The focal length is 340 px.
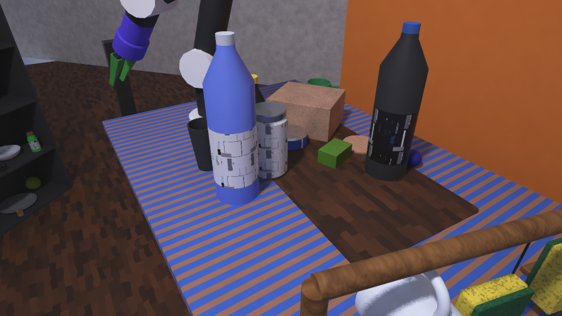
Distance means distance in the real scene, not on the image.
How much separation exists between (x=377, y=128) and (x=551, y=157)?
1.758 ft

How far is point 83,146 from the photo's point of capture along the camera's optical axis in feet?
7.844

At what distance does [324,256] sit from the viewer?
1.798ft

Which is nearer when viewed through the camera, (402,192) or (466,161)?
(402,192)

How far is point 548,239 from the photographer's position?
0.581 meters

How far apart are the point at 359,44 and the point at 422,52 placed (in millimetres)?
740

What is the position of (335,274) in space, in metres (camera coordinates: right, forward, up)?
(0.041, 0.251, -0.086)

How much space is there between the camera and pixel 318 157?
0.782 metres

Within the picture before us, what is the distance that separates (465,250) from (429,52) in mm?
946

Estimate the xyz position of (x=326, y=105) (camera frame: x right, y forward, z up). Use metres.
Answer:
(0.113, 0.847, 0.132)

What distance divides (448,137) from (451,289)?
720 millimetres

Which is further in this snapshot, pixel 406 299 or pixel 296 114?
pixel 296 114

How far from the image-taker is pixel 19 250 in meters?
1.561

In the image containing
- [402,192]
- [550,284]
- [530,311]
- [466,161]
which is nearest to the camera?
[550,284]

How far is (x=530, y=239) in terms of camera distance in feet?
0.969

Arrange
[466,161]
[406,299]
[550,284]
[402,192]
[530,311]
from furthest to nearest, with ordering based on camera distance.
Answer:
[466,161], [402,192], [530,311], [550,284], [406,299]

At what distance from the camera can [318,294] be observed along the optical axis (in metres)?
0.248

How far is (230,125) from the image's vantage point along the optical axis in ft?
1.868

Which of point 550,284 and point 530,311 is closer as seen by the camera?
point 550,284

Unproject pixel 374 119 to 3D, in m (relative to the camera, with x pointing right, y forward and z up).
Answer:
(0.189, 0.685, 0.078)

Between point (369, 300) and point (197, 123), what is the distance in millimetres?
542

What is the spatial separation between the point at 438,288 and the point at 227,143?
40.1 cm

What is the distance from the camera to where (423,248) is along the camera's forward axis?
0.273m
